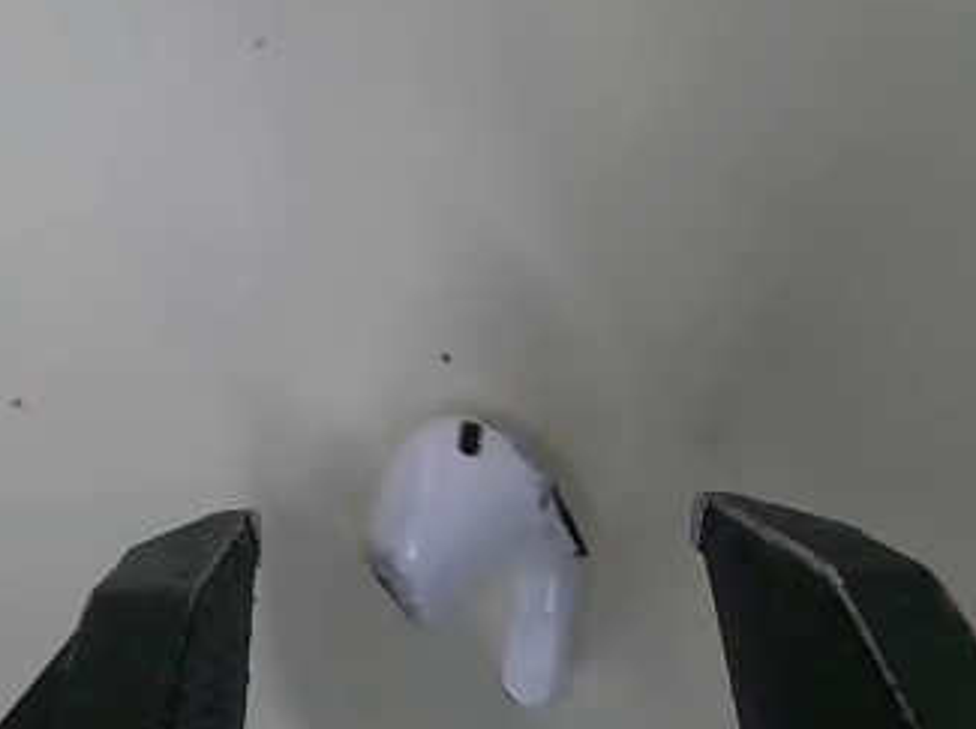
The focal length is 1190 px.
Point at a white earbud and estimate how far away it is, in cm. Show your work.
Location: (472, 511)
Edge pixels: (387, 469), (573, 616)
Size in the image = √((573 - 387)² + (616 - 469)²) = 237 px
Physical size ≈ 2.2 cm
Distance from the camera = focal length × physical size / size in the image = 1190 × 2.2 / 237 = 11.0 cm
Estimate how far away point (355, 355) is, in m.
0.108
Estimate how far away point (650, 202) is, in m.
0.101
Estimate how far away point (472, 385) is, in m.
0.107
